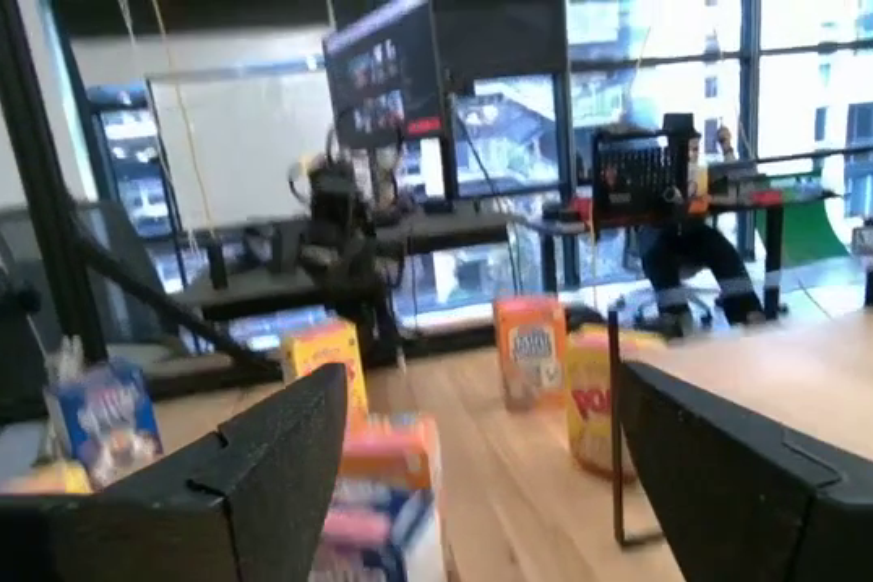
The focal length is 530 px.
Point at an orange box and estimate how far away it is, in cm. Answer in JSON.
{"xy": [528, 315], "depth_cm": 57.0}
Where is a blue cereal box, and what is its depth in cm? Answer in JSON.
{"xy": [98, 404], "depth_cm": 48.2}
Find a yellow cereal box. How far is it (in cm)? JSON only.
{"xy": [322, 346], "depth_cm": 54.3}
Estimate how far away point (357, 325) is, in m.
0.76
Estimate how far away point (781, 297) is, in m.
3.50
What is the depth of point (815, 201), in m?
2.68
